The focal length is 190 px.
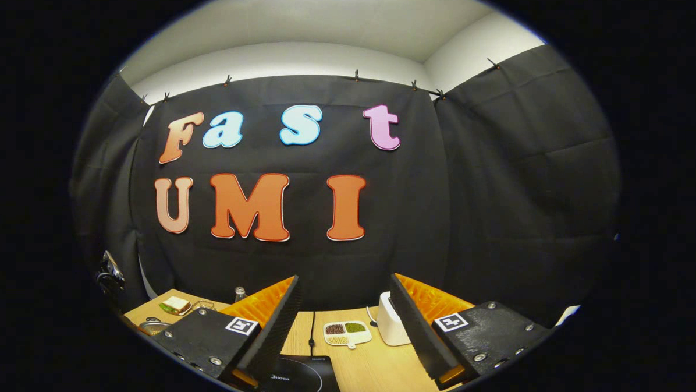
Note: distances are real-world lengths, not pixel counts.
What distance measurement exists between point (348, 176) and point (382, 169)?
0.495ft

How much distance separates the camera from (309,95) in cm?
71.1

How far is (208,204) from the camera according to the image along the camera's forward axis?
0.562 m

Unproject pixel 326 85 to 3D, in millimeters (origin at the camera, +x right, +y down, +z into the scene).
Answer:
(-97, -597, 742)

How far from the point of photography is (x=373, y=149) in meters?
0.720

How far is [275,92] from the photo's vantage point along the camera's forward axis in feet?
2.242

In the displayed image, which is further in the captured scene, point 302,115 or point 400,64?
point 400,64

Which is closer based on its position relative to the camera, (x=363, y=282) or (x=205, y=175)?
(x=205, y=175)

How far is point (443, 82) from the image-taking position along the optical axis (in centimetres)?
136.3

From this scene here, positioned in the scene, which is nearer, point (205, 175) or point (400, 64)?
point (205, 175)

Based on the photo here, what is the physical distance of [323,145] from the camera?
2.186ft

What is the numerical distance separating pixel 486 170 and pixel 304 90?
90.5cm

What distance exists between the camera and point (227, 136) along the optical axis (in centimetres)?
60.3

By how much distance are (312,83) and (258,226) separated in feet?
2.516

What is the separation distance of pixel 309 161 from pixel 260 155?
189mm

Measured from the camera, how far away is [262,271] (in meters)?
0.604

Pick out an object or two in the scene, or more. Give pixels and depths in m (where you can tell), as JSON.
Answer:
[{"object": "sandwich", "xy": [174, 303]}, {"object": "toaster", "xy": [390, 326], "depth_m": 0.398}, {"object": "tray", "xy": [346, 332], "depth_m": 0.476}]

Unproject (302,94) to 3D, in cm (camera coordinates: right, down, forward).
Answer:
(-20.0, -52.3, 70.6)
